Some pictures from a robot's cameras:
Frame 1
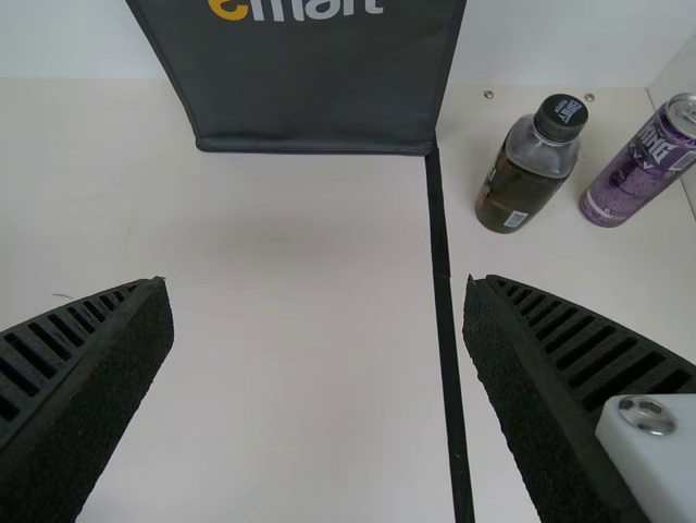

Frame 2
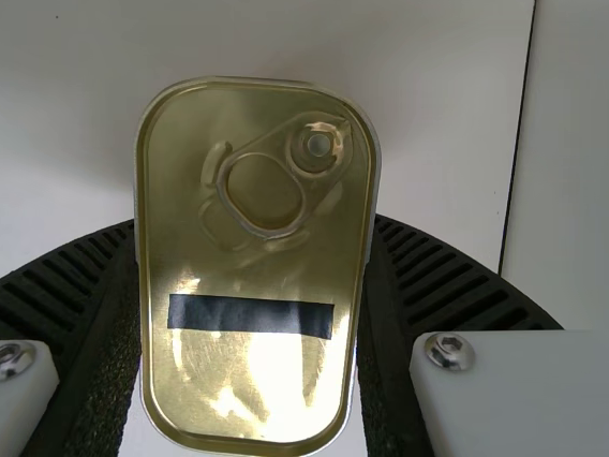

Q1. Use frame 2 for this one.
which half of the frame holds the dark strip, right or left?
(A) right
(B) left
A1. B

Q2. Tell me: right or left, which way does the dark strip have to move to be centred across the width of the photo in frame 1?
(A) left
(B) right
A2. A

